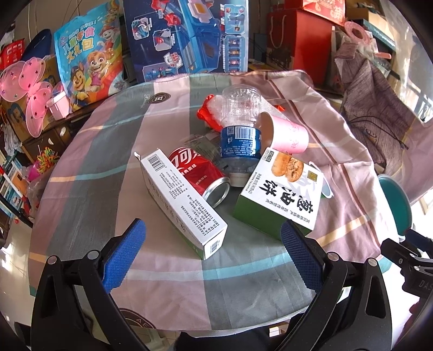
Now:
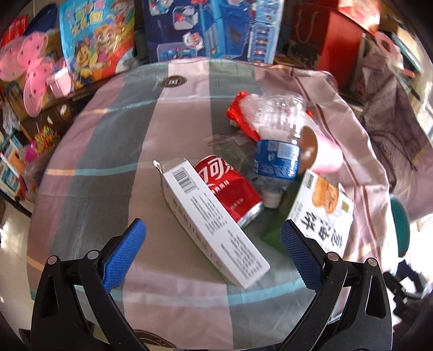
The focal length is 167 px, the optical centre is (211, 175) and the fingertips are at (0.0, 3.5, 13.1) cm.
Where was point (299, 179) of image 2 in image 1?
[260, 157]
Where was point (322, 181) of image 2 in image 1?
[284, 156]
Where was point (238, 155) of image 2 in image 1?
[209, 148]
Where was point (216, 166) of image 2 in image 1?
[185, 154]
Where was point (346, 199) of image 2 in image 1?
[314, 170]
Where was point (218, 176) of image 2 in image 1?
[187, 162]
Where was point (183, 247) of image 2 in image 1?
[161, 227]
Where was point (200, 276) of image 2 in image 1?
[176, 252]
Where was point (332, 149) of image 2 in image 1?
[293, 129]
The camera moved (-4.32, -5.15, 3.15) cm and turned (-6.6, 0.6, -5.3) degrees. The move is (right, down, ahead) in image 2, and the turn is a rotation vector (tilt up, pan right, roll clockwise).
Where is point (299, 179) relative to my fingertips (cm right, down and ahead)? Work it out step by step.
Match in image 1: (260, 157)
Lens distortion: too large to triangulate
Depth by eye: about 19.5 cm
Right of the camera: about 11.4 cm
Down from the camera: about 0.6 cm
From the fingertips = (right, down, depth) - fingertips = (11.4, 0.6, 19.5) - (0.0, 3.5, 13.1) = (11.4, -2.9, 6.4) cm
Is that point where the fingertips would close? no
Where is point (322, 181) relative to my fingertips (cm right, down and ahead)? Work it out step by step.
Match in image 1: (284, 156)
Lens distortion: too large to triangulate
Depth by eye: about 18.4 cm
Right of the camera: about 14.6 cm
Down from the camera: about 0.8 cm
From the fingertips = (right, down, depth) - fingertips = (14.6, 0.8, 18.4) - (0.0, 3.5, 13.1) = (14.6, -2.7, 5.3) cm
Is that point where the fingertips would close? no
